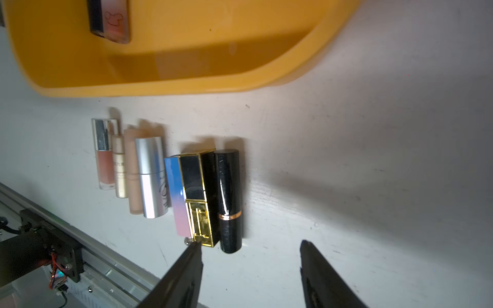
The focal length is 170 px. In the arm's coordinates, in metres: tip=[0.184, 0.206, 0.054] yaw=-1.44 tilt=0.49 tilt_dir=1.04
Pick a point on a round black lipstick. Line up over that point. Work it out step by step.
Round black lipstick: pixel (229, 199)
Spot straight below the gripper: (272, 209)
Error right in the picture ~ -0.030 m
Error up in the picture ~ 0.010 m
Picture right, in the arm's axes = (cos(yaw), sin(yaw)) = (cos(-1.44), sin(-1.44)) = (0.130, -0.991)
Picture up, in the arm's axes = (-sin(yaw), cos(yaw)) = (0.991, 0.130)
Move = error right * picture right + error up * picture up = -0.030 * (0.130, -0.991) + 0.010 * (0.991, 0.130) = (0.006, 0.031) m
Target = tip + move = (0.184, 0.206) + (0.006, 0.031) = (0.190, 0.237) m
Length of the move = sqrt(0.006**2 + 0.031**2) = 0.032 m
Already lined up (within 0.02 m)? 0.032 >= 0.02, so no
